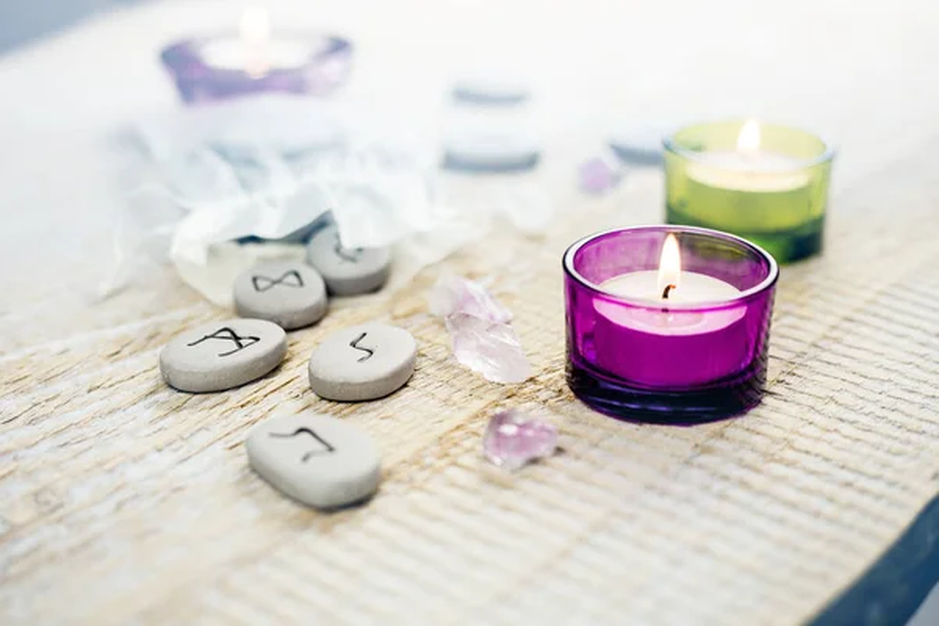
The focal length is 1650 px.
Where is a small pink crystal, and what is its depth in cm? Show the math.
Pixel: (517, 438)
Edge pixels: (482, 442), (556, 437)
Apparent size = sqrt((556 - 482)^2 + (442 - 437)^2) = 74 px
Physical size ≈ 1.8 cm
Depth = focal length * physical size / apparent size = 1650 * 1.8 / 74 = 40.1 cm
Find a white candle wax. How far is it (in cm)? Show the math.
Pixel: (675, 296)
Edge pixels: (597, 301), (745, 307)
Apparent size = sqrt((745 - 597)^2 + (307 - 301)^2) = 148 px
Physical size ≈ 3.7 cm
Depth = focal length * physical size / apparent size = 1650 * 3.7 / 148 = 41.2 cm
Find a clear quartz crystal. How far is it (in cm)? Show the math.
Pixel: (479, 330)
Edge pixels: (442, 279), (520, 381)
Apparent size = sqrt((520 - 442)^2 + (381 - 279)^2) = 128 px
Physical size ≈ 3.6 cm
Depth = focal length * physical size / apparent size = 1650 * 3.6 / 128 = 46.4 cm
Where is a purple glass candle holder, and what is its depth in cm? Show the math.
Pixel: (664, 329)
Edge pixels: (567, 316), (769, 332)
Apparent size = sqrt((769 - 567)^2 + (332 - 316)^2) = 203 px
Physical size ≈ 5.1 cm
Depth = focal length * physical size / apparent size = 1650 * 5.1 / 203 = 41.5 cm
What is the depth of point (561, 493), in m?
0.396
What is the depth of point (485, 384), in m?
0.444
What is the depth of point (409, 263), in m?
0.517
